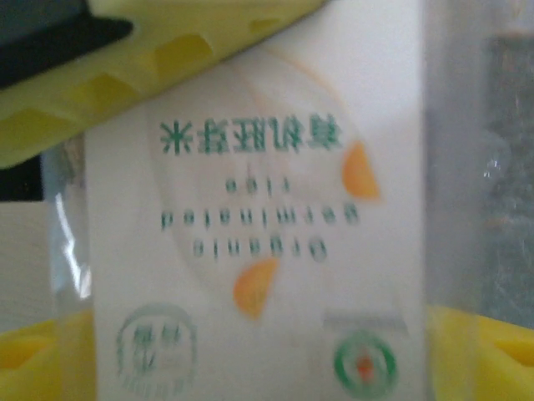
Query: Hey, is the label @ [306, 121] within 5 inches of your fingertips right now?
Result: yep
